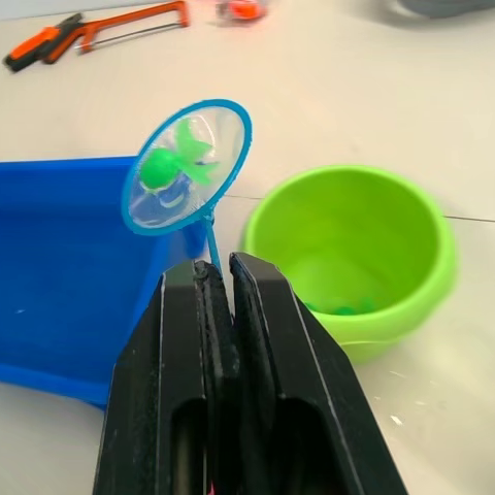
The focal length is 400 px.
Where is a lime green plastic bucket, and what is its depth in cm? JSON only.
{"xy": [360, 241], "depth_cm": 27.5}
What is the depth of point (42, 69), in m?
0.602
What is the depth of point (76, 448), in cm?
27.2
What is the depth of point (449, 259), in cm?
20.8
